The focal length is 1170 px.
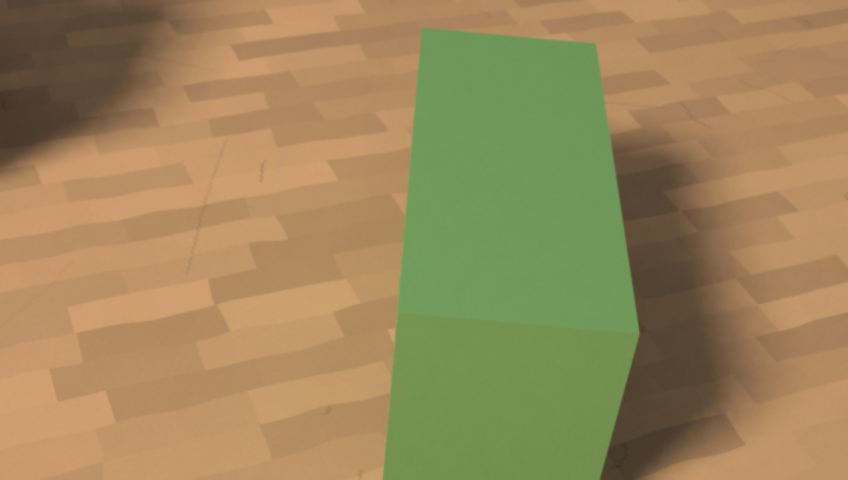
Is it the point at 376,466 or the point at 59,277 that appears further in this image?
the point at 59,277

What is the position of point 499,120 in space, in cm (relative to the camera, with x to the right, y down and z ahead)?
(1.6, -2.6, 25.2)

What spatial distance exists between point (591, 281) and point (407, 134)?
137 millimetres

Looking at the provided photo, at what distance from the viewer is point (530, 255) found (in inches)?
8.56

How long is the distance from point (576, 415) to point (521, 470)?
0.019 m

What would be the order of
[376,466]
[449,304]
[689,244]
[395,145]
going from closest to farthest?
1. [449,304]
2. [376,466]
3. [689,244]
4. [395,145]

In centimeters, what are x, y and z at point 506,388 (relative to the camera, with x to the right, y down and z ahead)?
(1.5, 2.7, 21.3)

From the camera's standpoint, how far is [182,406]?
252mm

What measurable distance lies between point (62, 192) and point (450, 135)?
0.117 meters

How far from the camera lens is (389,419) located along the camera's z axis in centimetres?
22.0

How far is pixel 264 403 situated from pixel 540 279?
76 millimetres

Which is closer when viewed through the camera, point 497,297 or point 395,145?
point 497,297

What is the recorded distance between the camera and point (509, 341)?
0.206 meters

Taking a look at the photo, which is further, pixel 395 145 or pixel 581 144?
pixel 395 145

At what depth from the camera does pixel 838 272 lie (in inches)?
12.06

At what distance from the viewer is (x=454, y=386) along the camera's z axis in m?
0.213

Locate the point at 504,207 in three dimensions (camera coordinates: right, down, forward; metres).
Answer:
(0.016, -0.006, 0.228)

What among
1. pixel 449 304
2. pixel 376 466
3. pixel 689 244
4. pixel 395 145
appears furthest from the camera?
pixel 395 145

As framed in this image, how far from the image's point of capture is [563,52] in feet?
0.908

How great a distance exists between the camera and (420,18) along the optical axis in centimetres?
39.4

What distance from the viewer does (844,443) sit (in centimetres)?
26.0

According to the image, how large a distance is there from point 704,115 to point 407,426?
0.182 metres

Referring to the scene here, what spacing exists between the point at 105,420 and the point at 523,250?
0.098 meters
